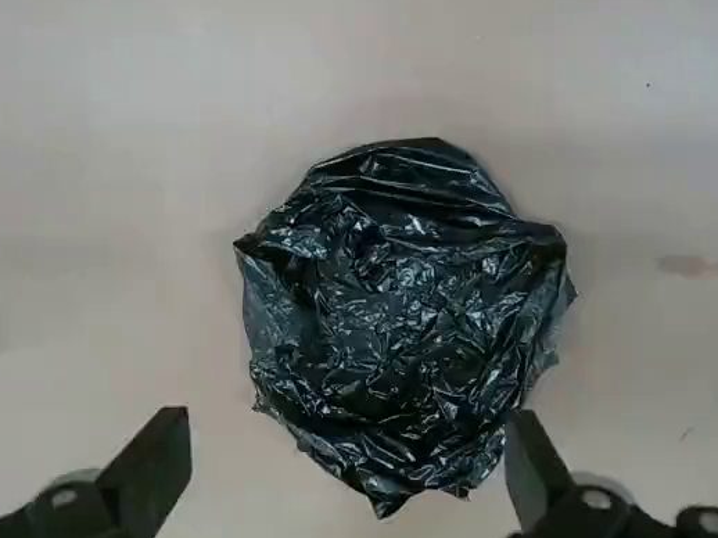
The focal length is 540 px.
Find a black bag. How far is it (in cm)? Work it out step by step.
Location: (404, 316)
Edge pixels: (293, 437), (503, 195)
Size in the image = √((503 − 293)² + (437 − 195)²) = 320 px
Real size ≈ 33.2 cm
Depth = focal length × real size / size in the image = 540 × 33.2 / 320 = 56.0 cm
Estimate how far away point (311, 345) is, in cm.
58.0
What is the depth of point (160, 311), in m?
0.59
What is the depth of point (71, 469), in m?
0.65
